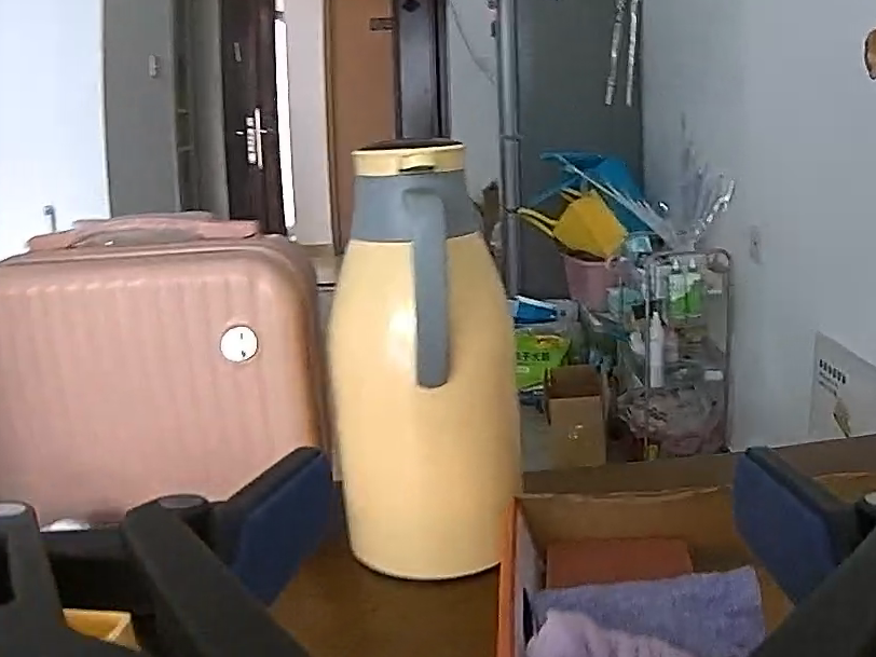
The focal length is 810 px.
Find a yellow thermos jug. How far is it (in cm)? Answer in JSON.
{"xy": [423, 340], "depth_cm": 49.5}
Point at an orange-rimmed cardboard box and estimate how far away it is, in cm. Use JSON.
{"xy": [699, 516], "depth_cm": 54.9}
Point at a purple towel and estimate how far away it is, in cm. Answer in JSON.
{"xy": [705, 613], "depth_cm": 44.2}
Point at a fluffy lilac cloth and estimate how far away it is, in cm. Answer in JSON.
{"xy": [567, 652], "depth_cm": 36.1}
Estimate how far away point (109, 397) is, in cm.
54.0
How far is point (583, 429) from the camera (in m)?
2.272
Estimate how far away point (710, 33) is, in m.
2.275
